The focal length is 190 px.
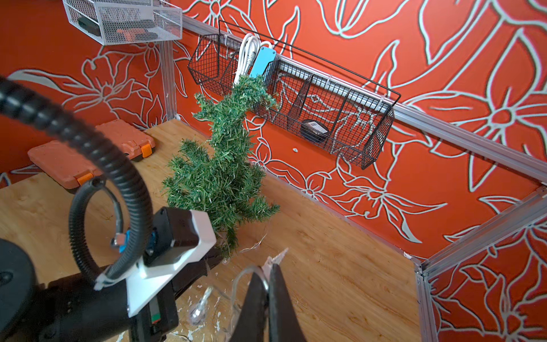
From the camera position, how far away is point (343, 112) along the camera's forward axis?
0.586m

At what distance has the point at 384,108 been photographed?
0.509 meters

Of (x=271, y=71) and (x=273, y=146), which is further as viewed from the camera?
(x=273, y=146)

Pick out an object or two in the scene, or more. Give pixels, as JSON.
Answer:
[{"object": "wire basket", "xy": [367, 133]}]

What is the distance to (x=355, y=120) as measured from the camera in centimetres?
58.1

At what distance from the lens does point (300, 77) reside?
21.98 inches

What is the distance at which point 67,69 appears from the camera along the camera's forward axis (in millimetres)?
556

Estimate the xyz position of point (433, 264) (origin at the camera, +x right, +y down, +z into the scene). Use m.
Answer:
(0.569, 0.311, 0.656)

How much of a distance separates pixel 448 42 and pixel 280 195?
0.587 metres

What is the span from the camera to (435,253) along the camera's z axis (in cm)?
66.2

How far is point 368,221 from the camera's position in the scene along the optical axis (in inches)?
28.35

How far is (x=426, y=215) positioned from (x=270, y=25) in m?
0.740

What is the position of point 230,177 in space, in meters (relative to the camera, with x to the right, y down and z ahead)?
(-0.067, 0.018, 0.339)

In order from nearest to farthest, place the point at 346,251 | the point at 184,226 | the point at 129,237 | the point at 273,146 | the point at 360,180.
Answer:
the point at 129,237 → the point at 184,226 → the point at 346,251 → the point at 360,180 → the point at 273,146

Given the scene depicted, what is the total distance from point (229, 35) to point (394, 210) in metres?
0.772

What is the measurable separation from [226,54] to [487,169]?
0.829 metres

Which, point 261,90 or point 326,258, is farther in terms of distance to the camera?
point 326,258

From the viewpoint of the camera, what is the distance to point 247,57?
541mm
